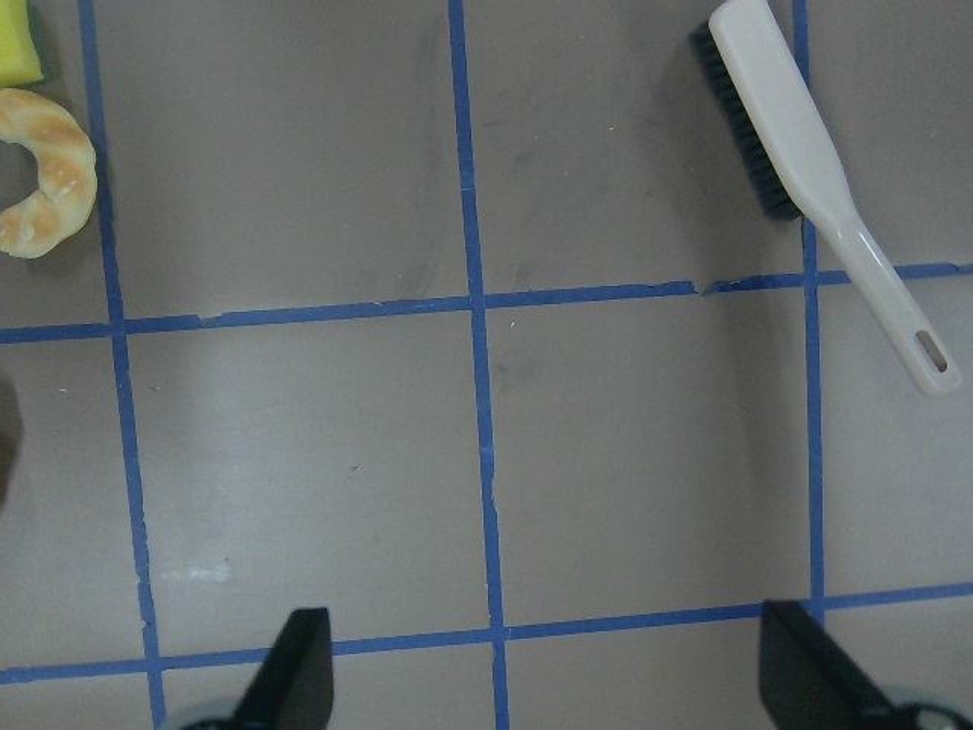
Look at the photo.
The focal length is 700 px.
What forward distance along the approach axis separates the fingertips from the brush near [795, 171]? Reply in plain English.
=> About 29.7 cm along the axis.
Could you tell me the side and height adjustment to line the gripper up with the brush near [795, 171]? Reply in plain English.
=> It needs 18.0 cm right and 15.4 cm up.
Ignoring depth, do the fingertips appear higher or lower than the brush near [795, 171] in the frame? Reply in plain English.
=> In the frame, the fingertips appear lower than the brush near [795, 171].
